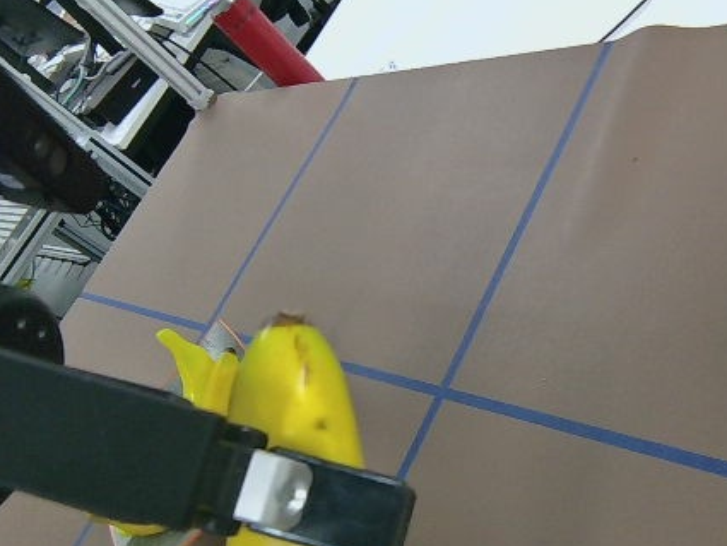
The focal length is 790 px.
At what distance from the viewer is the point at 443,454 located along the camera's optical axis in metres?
0.626

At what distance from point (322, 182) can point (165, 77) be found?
0.447 metres

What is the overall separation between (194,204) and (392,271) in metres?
0.450

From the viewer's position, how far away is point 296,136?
3.470 feet

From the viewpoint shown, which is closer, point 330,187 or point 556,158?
point 556,158

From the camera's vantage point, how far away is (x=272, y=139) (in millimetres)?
1093

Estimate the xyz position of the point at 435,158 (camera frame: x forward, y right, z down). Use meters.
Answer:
(0.841, 0.077, -0.122)

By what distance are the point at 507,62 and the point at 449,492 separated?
1.565 ft

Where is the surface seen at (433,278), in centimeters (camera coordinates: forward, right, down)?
(74.2, 6.6, 0.5)

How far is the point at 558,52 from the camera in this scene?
2.640 feet

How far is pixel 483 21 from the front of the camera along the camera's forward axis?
112.5 cm

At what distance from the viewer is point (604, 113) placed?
714 millimetres

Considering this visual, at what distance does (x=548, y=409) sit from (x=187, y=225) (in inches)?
26.69

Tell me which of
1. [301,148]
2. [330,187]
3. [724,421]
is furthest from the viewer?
[301,148]

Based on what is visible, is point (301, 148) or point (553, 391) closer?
point (553, 391)

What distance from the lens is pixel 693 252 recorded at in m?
0.577

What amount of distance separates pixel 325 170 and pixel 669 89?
0.426m

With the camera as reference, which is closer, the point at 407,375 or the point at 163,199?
the point at 407,375

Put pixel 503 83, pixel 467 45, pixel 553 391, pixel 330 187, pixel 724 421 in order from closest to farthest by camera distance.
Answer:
pixel 724 421 < pixel 553 391 < pixel 503 83 < pixel 330 187 < pixel 467 45

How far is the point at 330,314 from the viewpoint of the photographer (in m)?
0.810

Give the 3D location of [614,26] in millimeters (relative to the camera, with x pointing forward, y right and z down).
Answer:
(940, 303, -298)

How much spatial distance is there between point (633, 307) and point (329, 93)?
602 millimetres

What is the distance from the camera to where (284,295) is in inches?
34.68
